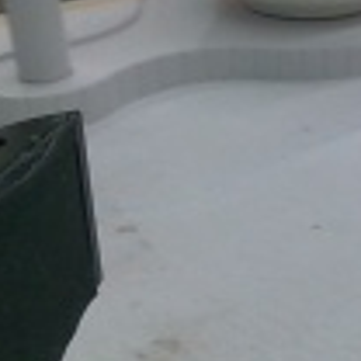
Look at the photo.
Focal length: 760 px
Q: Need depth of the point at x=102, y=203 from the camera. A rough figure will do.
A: 257 mm.
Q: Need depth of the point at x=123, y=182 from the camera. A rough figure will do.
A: 267 mm.
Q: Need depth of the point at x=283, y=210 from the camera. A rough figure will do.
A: 243 mm.
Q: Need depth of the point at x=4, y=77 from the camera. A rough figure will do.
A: 322 mm.
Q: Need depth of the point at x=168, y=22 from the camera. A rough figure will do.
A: 369 mm.
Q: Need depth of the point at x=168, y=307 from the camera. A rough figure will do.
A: 209 mm.
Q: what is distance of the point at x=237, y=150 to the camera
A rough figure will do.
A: 279 mm.
